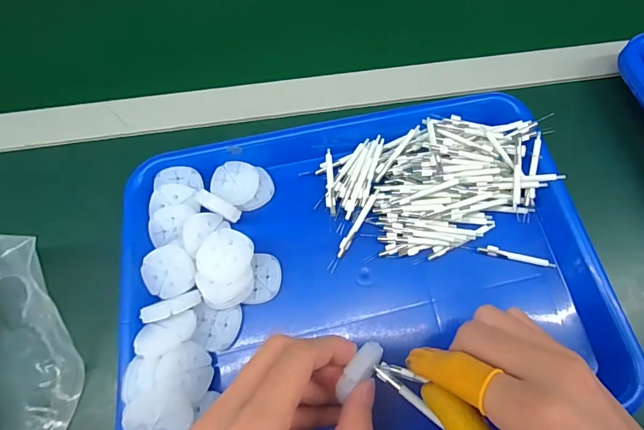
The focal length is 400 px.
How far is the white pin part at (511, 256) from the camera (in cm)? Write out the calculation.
Opposite edges: (477, 247), (554, 267)
Physical span: about 6.1 cm
Span in pixels = sqrt((554 - 477)^2 + (267 - 247)^2) = 80 px
Distance from the camera = focal length * physical span / span in pixels = 400 * 6.1 / 80 = 30.5 cm
